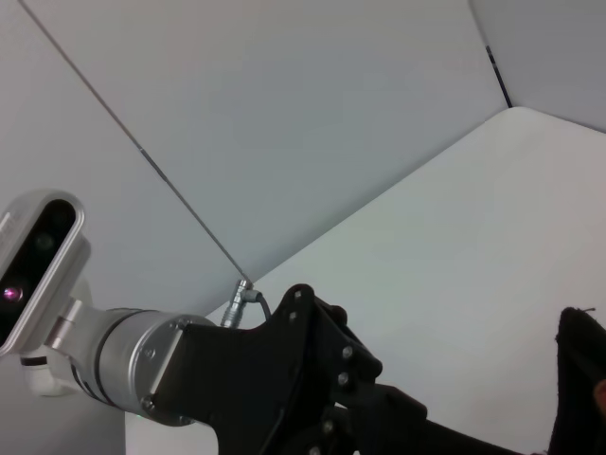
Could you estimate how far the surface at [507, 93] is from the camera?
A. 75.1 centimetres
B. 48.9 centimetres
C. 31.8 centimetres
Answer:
A. 75.1 centimetres
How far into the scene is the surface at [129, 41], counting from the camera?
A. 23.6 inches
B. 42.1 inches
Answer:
A. 23.6 inches
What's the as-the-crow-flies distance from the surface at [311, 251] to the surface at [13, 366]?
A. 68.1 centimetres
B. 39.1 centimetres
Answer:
B. 39.1 centimetres
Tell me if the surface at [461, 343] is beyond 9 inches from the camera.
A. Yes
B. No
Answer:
A. Yes
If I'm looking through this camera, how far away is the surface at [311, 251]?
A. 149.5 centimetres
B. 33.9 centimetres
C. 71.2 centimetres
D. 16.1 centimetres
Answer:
C. 71.2 centimetres
